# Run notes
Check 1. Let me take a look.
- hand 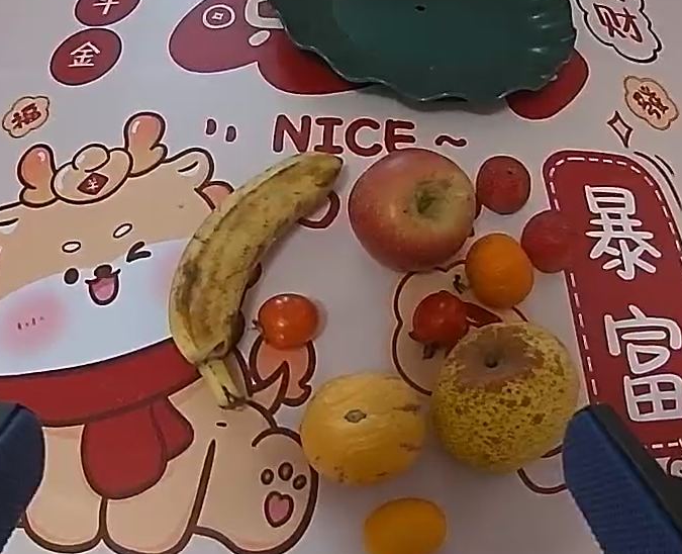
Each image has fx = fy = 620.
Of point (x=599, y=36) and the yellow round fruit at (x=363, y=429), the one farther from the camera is point (x=599, y=36).
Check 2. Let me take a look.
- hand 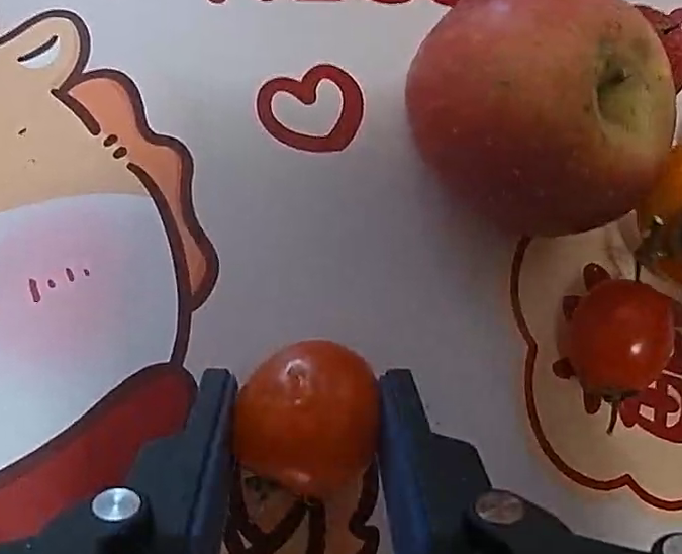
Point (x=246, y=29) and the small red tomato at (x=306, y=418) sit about 11.4 centimeters from each other.
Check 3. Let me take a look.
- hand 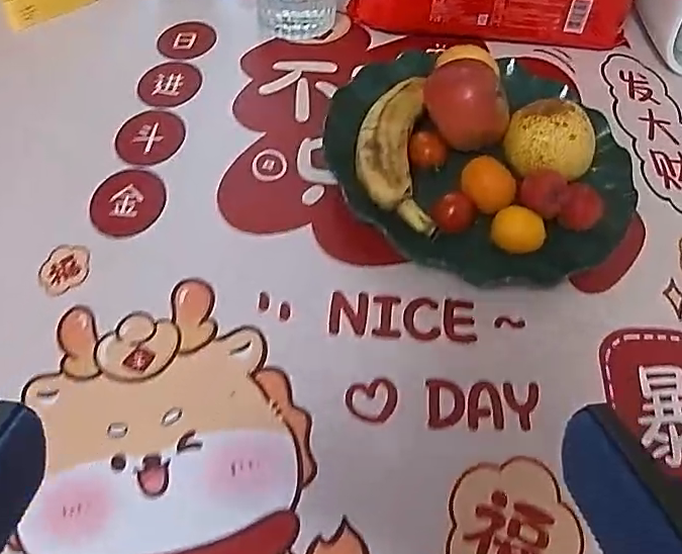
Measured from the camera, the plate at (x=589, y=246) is 39.1 centimeters away.
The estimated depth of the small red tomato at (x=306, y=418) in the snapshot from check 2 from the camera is 10.7 centimeters.
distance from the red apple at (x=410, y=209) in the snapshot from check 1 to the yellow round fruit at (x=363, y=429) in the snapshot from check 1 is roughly 10.9 centimeters
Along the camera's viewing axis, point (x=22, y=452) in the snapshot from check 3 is 9.8 centimeters out.
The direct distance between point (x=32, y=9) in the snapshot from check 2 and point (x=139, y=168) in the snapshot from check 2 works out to 6.9 centimeters.
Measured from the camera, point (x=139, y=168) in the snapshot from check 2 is 14.5 centimeters away.
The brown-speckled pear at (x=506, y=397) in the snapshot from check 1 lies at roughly 24.8 centimeters from the camera.
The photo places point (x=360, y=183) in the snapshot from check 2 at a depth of 15.5 centimeters.
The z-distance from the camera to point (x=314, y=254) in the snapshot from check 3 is 39.5 centimeters.
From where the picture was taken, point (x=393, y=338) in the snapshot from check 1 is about 31.7 centimeters away.
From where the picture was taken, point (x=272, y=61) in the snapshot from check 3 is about 50.7 centimeters away.
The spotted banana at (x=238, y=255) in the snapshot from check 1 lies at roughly 30.0 centimeters from the camera.
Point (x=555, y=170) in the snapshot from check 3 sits 39.9 centimeters from the camera.
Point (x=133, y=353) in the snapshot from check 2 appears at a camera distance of 13.0 centimeters.
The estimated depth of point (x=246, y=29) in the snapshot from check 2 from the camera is 16.6 centimeters.
